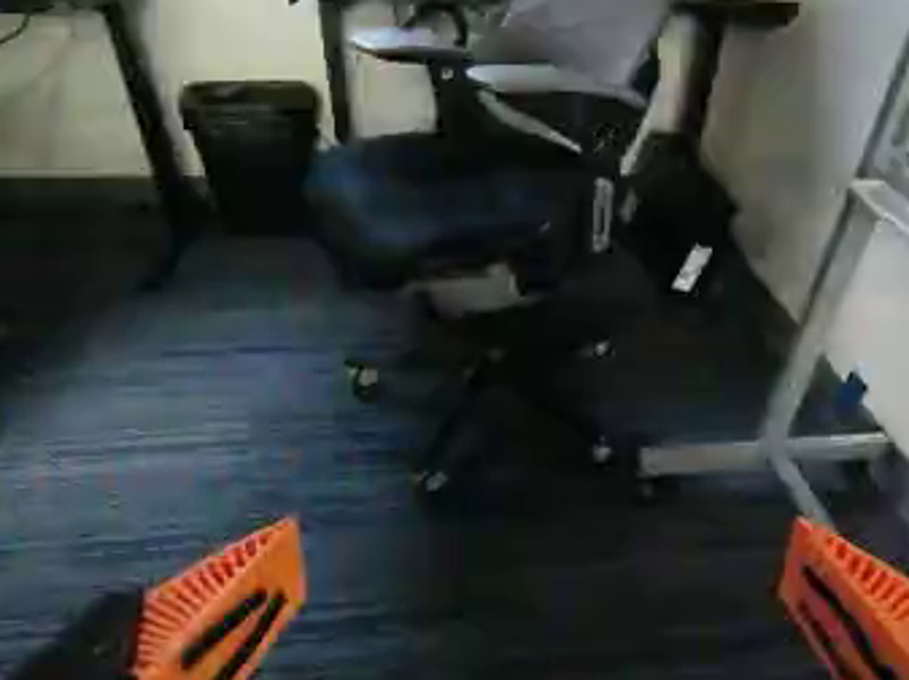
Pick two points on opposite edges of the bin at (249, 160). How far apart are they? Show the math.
True size ≈ 46.2 cm
Opposite edges: (249, 82), (249, 233)
Size in pixels = 233 - 82 = 151 px
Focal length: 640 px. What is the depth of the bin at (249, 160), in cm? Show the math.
Depth = focal length × true size / size in pixels = 640 × 46.2 / 151 = 195.8 cm
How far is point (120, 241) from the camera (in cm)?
203.8
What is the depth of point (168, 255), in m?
1.938
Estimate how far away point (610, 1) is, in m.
0.983
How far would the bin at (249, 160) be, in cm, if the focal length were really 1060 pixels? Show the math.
Depth = focal length × true size / size in pixels = 1060 × 46.2 / 151 = 324.3 cm
